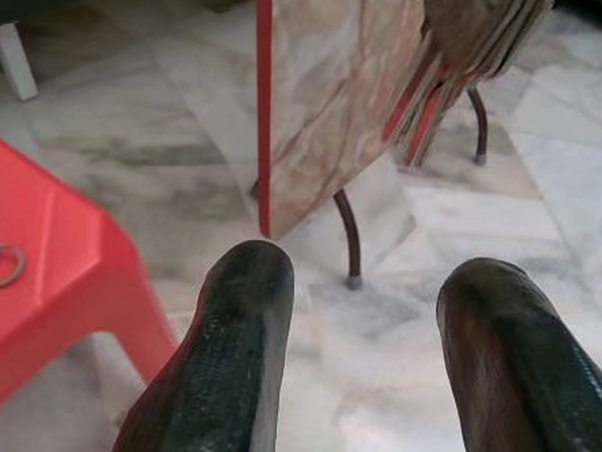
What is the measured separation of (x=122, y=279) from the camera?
17.79 inches

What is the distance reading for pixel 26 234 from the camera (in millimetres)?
427

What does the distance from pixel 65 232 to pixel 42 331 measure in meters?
0.078

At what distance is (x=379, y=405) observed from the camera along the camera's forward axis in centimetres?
82.0

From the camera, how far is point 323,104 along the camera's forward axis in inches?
24.61

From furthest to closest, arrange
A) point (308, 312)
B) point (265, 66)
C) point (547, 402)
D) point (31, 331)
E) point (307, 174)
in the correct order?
point (308, 312), point (307, 174), point (265, 66), point (31, 331), point (547, 402)

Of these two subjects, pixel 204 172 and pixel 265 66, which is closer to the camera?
pixel 265 66

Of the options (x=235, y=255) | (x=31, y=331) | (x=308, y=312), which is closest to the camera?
(x=235, y=255)

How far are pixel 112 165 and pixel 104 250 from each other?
2.149ft

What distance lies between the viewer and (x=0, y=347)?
374 mm

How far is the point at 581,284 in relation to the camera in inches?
40.15

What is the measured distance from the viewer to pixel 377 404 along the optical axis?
0.822 metres

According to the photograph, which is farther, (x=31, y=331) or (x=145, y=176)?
(x=145, y=176)

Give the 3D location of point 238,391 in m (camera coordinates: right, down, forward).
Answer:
(-0.007, 0.018, 0.060)

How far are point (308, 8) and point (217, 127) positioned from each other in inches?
26.56

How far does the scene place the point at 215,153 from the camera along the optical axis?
1.110m

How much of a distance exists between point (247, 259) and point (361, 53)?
581 mm

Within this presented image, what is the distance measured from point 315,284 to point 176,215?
27.7 cm

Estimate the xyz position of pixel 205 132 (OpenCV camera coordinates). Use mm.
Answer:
(-195, -188, 1144)

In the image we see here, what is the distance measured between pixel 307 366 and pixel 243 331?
81.0cm

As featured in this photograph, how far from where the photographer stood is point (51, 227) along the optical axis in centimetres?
43.4

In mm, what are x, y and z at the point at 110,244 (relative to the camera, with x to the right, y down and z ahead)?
(-151, 16, 439)

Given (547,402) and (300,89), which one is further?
(300,89)
